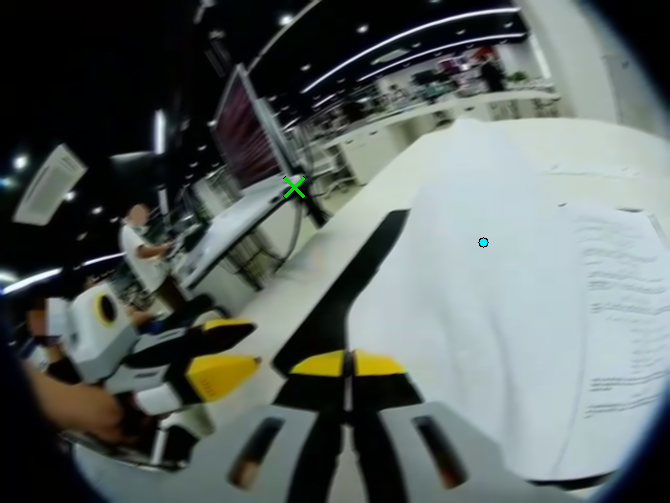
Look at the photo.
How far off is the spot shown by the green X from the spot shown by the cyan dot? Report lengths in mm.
275 millimeters
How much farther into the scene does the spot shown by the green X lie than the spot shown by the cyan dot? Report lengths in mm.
108 millimeters
